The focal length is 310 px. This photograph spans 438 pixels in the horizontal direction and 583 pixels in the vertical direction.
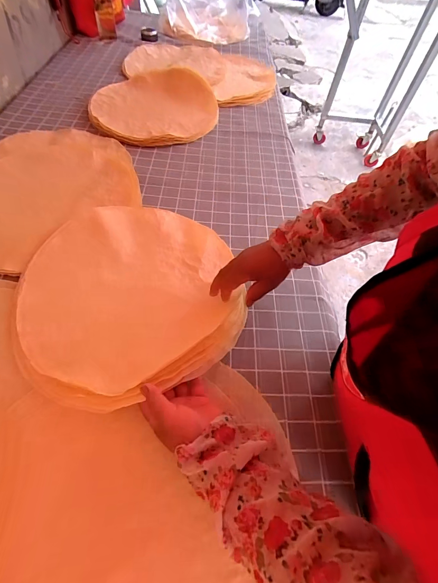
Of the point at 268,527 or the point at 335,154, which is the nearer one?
the point at 268,527

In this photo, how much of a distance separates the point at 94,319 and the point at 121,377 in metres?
0.116

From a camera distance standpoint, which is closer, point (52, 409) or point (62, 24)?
point (52, 409)

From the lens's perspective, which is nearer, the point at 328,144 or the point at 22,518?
the point at 22,518

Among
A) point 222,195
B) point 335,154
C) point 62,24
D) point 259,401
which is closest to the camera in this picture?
point 259,401

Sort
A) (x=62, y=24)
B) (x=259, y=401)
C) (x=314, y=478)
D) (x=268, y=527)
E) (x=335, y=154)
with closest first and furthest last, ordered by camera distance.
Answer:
(x=268, y=527) < (x=314, y=478) < (x=259, y=401) < (x=62, y=24) < (x=335, y=154)

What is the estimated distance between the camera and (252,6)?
4.071ft

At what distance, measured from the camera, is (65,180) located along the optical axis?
0.652 m

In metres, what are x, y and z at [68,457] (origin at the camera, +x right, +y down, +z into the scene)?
(-0.186, 0.202, 0.406)

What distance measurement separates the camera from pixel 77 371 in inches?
16.90

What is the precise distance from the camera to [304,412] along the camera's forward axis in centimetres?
45.9

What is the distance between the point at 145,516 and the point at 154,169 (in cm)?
65.5

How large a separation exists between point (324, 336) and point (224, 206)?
34.5 cm

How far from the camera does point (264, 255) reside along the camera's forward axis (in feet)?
1.416

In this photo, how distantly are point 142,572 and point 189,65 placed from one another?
1.302 metres

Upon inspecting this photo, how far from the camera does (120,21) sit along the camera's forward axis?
3.904 feet

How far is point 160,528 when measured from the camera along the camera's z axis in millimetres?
384

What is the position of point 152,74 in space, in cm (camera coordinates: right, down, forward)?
(-20.2, -66.3, 87.1)

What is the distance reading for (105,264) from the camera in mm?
540

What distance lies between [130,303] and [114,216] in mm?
187

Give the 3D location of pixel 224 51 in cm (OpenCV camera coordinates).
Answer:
(2.1, -95.5, 112.9)

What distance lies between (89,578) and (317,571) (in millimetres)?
251

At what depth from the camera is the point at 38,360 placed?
44.4 centimetres
